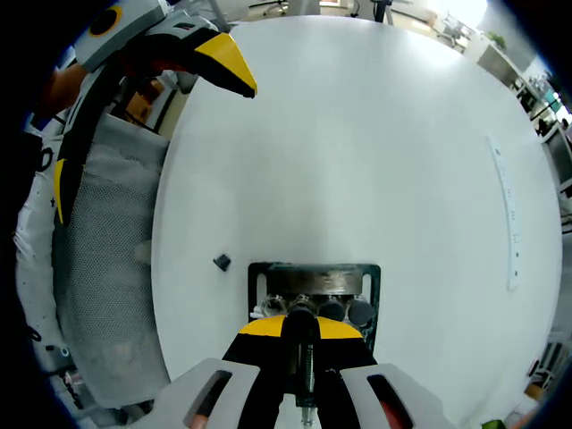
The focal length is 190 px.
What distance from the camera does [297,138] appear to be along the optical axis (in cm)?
21.4

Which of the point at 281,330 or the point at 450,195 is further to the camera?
the point at 450,195

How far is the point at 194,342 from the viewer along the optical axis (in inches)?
7.54

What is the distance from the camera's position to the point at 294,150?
0.696 ft

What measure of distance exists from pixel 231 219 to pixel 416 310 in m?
0.241

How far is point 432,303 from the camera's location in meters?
0.174

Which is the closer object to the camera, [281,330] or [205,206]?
[281,330]

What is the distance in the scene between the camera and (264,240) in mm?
201

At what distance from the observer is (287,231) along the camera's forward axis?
20.0 centimetres

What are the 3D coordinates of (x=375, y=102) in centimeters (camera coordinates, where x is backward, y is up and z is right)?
(-21.5, 18.4, 11.6)

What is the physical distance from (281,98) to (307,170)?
0.126m

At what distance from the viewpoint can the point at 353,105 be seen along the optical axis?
0.216 m

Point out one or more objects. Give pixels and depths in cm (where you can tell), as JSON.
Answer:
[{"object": "dark rubber stopper", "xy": [301, 311]}, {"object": "vials", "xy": [359, 311], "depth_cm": 12.3}]

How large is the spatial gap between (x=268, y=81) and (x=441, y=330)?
439 mm

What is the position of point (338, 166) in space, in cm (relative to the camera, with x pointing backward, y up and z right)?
(-20.5, 7.0, 4.8)

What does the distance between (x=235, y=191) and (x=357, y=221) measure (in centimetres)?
14.1

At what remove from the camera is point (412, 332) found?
17.2 centimetres

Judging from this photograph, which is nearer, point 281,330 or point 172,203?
point 281,330
